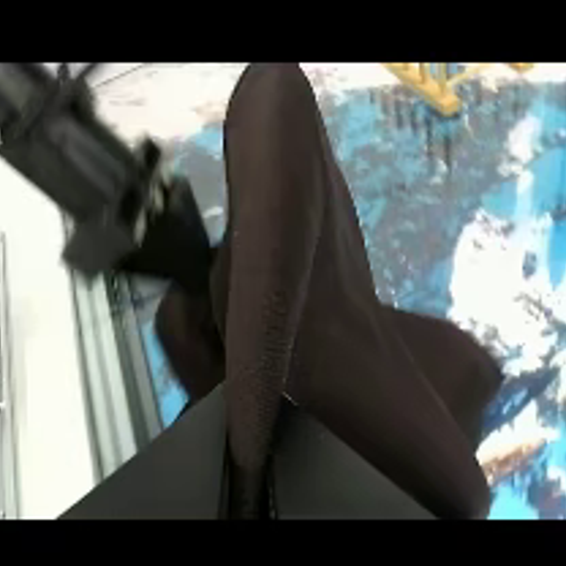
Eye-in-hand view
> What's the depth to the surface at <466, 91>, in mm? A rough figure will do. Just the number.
792
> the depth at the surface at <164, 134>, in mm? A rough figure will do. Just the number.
915
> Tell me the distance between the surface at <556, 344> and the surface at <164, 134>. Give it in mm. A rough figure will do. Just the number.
612
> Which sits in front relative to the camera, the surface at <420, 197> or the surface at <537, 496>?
surface at <537, 496>
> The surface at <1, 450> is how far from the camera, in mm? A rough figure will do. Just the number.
615
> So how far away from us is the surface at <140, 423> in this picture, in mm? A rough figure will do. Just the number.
612
